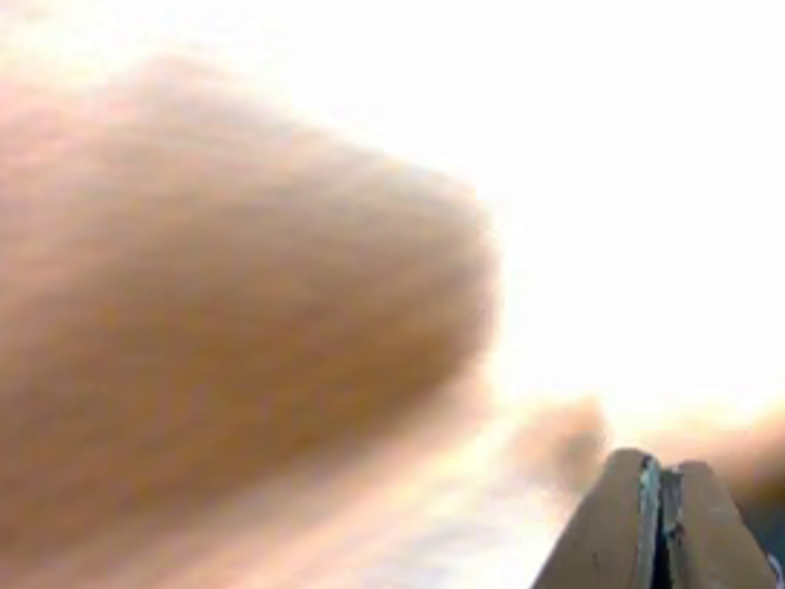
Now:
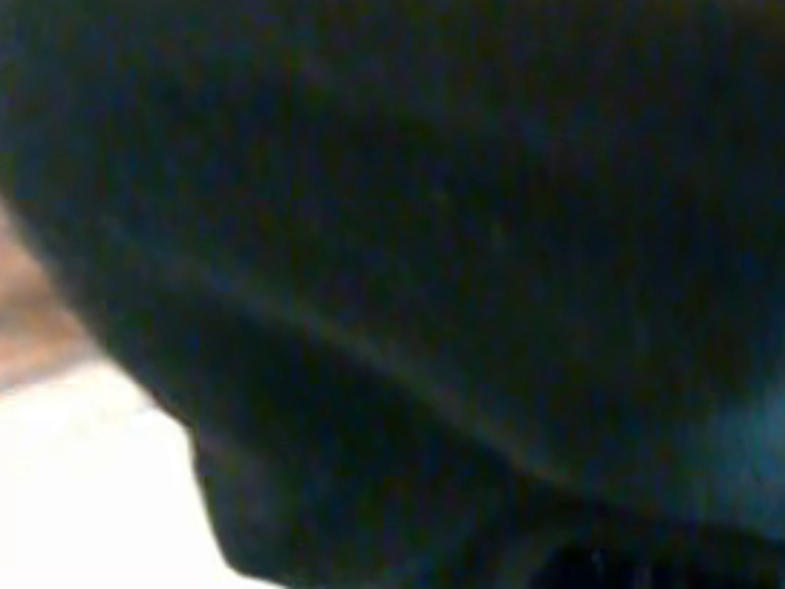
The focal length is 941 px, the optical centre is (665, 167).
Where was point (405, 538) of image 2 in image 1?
out of view
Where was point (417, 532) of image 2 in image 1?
out of view
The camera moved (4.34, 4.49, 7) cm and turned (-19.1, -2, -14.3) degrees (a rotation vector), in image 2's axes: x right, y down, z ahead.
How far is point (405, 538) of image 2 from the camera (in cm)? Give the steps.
Match in image 1: out of view, so can't triangulate
Depth by eye ≈ 9.7 cm
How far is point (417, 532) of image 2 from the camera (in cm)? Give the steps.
Match in image 1: out of view, so can't triangulate
Depth by eye ≈ 9.7 cm
